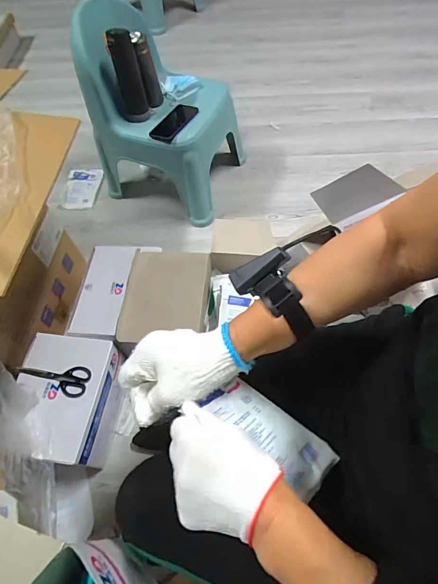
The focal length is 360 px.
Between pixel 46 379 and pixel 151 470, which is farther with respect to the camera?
pixel 46 379

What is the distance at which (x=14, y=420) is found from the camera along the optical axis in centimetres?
79.3

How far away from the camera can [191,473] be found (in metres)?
0.32

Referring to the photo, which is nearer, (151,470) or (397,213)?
(397,213)

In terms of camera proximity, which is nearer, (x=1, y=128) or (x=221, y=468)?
(x=221, y=468)

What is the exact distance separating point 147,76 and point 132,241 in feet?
1.75

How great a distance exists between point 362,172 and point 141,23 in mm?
837

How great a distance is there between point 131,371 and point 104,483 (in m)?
0.70

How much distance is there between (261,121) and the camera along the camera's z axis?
1612 mm

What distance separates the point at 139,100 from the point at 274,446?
1.05 m

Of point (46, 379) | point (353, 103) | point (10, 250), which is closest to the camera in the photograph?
point (10, 250)

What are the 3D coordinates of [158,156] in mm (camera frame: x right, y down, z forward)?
(-186, -423, 1119)

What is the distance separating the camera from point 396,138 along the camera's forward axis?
148.0 cm

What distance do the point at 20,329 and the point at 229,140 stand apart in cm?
97.5

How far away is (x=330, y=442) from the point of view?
431mm

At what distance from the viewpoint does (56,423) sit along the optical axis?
81.4 centimetres

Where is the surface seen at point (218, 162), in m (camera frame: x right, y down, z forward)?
(-0.003, -0.519, 1.426)

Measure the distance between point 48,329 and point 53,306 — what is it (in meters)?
0.06

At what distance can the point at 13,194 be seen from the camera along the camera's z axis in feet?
2.01

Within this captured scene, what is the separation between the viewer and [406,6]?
210.3 cm

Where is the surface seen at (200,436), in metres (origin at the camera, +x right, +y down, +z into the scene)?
(-0.016, 0.130, 0.340)

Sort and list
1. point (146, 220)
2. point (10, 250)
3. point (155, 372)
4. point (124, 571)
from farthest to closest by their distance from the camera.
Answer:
1. point (146, 220)
2. point (10, 250)
3. point (124, 571)
4. point (155, 372)

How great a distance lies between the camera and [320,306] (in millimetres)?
354
